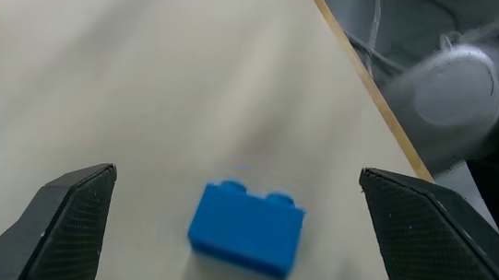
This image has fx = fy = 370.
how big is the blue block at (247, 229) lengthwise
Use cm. My estimate is 3.3cm.
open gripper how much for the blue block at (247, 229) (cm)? Something like 2.2cm.
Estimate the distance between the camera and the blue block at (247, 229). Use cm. Somewhere near 11.3cm.
